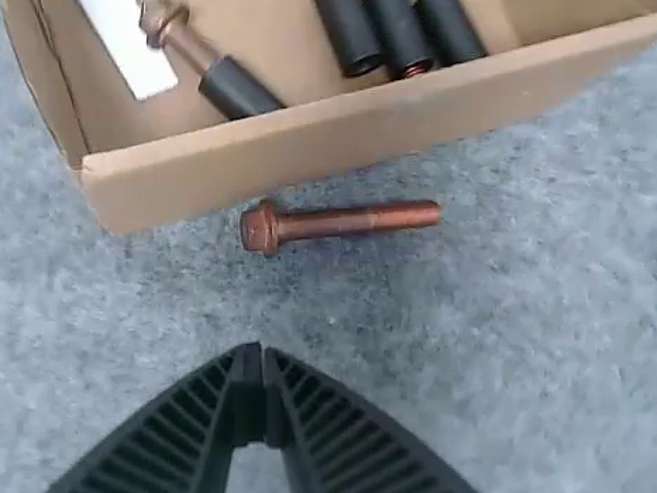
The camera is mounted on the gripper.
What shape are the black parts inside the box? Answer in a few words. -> Long, round cylinders
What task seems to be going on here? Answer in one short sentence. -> The gripper seems to be about to pick up the bolt lying outside the box.
Depth reading at the loose copper bolt at (x=339, y=220) (m)? Format: JSON -> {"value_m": 0.229}
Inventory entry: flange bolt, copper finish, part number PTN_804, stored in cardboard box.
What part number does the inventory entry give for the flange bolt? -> The part number is PTN_804.
Checking: how far is the cardboard box at (x=346, y=142) from my camera right now (m)? Format: JSON -> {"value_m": 0.202}
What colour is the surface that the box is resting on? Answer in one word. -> Gray
How far from the camera would you say the point at (x=2, y=173) is (m)? Format: JSON -> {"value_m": 0.216}
